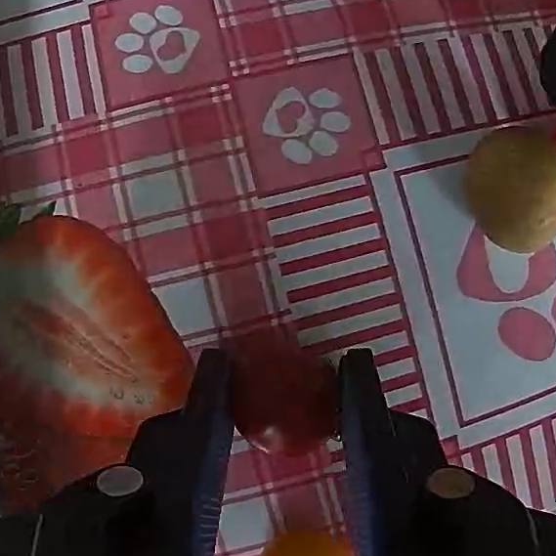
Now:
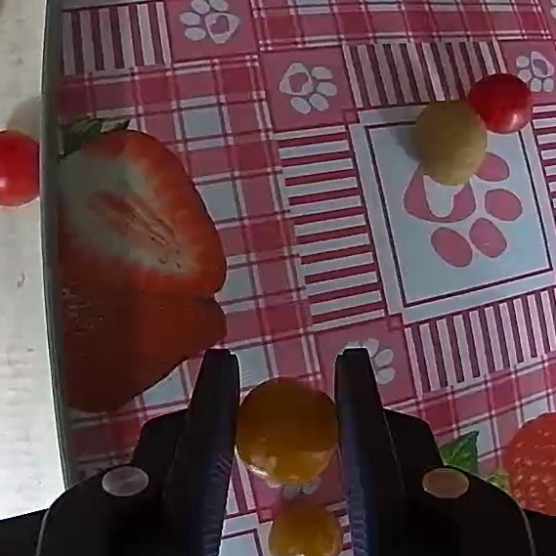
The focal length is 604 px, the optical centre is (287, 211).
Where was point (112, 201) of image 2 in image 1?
[43, 318]
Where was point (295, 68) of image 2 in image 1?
[285, 97]
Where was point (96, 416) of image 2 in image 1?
out of view
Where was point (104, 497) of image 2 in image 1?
on the gripper
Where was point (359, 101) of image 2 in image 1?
[383, 134]
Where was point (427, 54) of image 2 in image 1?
[479, 51]
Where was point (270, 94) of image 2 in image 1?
[250, 140]
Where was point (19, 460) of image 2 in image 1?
out of view
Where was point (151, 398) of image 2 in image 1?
out of view
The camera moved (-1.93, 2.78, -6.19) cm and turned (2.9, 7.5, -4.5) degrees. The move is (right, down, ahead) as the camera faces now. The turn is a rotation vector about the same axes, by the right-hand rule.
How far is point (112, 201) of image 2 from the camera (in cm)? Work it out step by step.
Same point in image 1: (43, 318)
Lens distortion: too large to triangulate
Depth ≈ 17.8 cm
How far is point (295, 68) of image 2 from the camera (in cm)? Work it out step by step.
Same point in image 1: (285, 97)
Lens distortion: small
With the camera's turn undone = (285, 97) rotated by (-2.9, -7.5, 4.5) degrees = (214, 125)
Parallax in x = 214 - 295 = -81 px
Pixels from centre = 214 - 287 = -73 px
Depth = (focal length × move right - pixels from centre × move ahead) / parallax = (604 × (-1.93) - (-73) × (-6.19)) / (-81) = (-1165.72 - 451.87) / (-81) = -1617.59 / (-81) = 20.0 cm
